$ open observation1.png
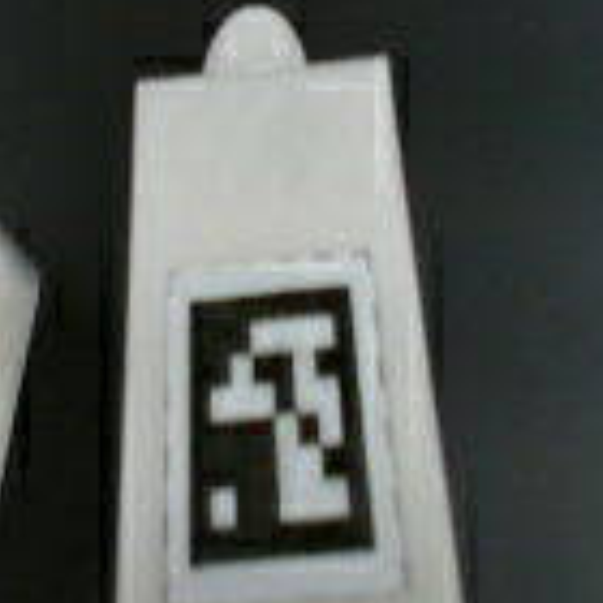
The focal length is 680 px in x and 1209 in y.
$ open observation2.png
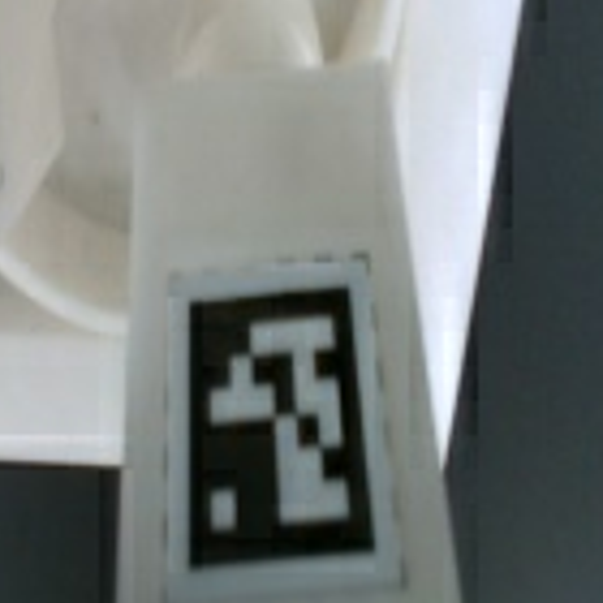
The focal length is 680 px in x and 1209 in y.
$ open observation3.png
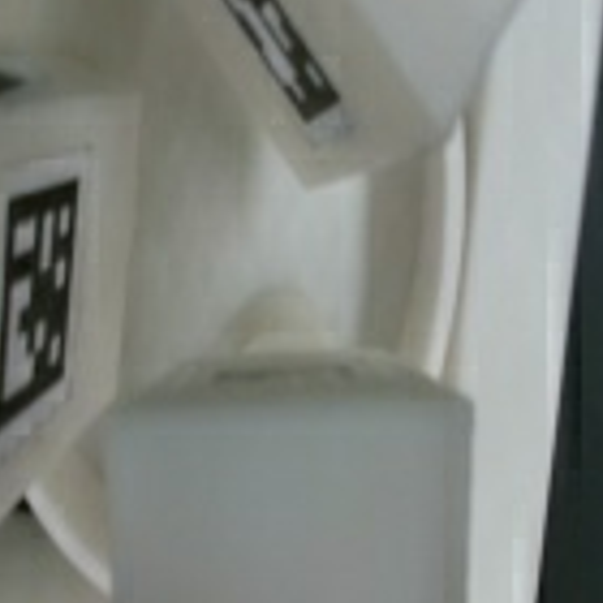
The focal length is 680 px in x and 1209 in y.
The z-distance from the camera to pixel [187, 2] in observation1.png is 19.5 centimeters.
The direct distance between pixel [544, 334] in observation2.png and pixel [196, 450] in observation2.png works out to 13.4 centimeters.
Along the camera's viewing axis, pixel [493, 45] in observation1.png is 19.6 centimeters out.
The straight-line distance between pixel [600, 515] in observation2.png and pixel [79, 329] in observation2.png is 15.2 centimeters.
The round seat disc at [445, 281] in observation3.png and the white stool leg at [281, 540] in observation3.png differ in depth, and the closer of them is the white stool leg.
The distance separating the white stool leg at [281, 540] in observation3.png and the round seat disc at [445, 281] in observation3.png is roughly 8.0 centimeters.
